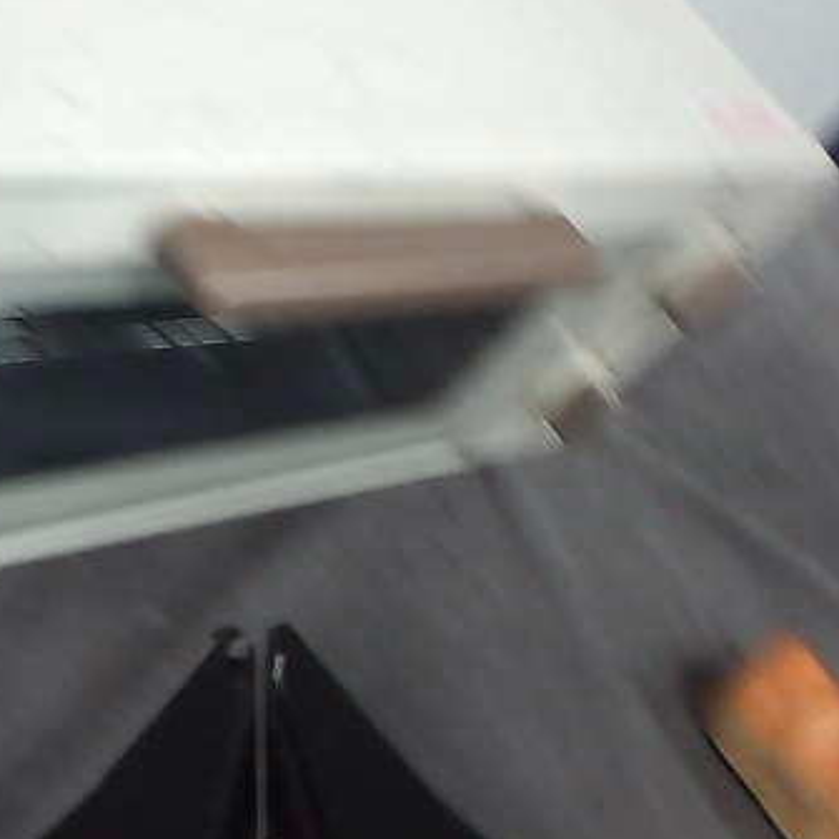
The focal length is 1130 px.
Q: camera to the bread distance pls
Tell me briefly.
A: It's about 45.6 centimetres away.
Q: Estimate the sideways and vertical offset of the bread from the gripper's line of sight. Tell me briefly.
A: 22.6 centimetres right and 22.9 centimetres down in the gripper's frame.
